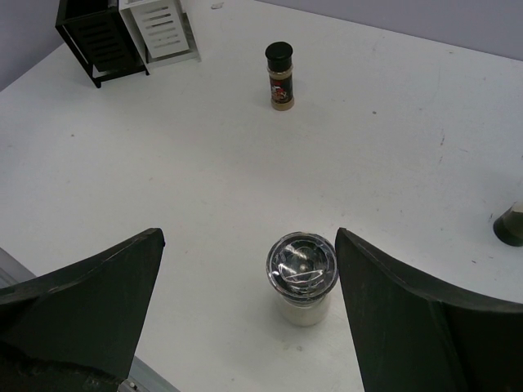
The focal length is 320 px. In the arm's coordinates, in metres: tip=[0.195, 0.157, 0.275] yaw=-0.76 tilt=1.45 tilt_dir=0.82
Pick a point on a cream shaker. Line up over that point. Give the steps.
Cream shaker: at (301, 265)
Spot straight below the gripper: (284, 334)
Gap right in the image ≈ 0.025 m
Gap up in the image ≈ 0.035 m
Image right, in the arm's axes = (cos(yaw), sin(yaw)) = (cos(-0.76), sin(-0.76)) = (0.725, -0.689)
Image up, in the arm's axes = (-sin(yaw), cos(yaw)) = (0.689, 0.725)
Move = gap right * image right + gap up * image up = 0.025 * (0.725, -0.689) + 0.035 * (0.689, 0.725) = (0.042, 0.008) m
Target = tip + move = (0.195, 0.157) + (0.042, 0.008) = (0.237, 0.165) m
Length of the move = sqrt(0.042^2 + 0.008^2) = 0.043 m
Lined up before moving (within 0.02 m)? 0.043 >= 0.02, so no
